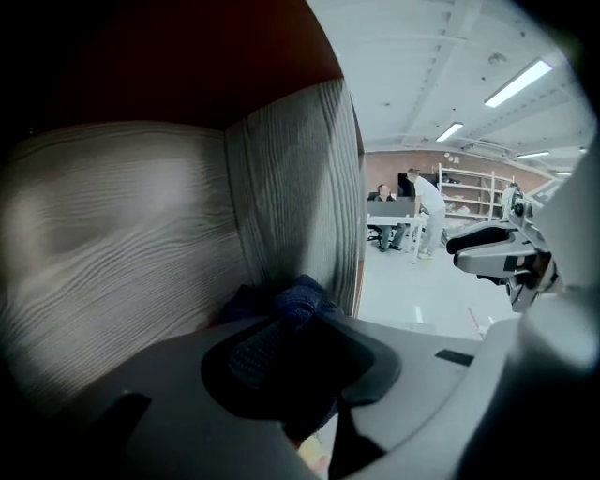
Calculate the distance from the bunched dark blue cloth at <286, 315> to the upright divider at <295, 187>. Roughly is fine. 10 centimeters
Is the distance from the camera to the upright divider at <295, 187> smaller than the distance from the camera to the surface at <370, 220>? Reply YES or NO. YES
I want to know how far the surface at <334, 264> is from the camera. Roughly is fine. 12 centimeters
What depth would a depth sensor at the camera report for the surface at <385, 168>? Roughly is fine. 360 centimeters
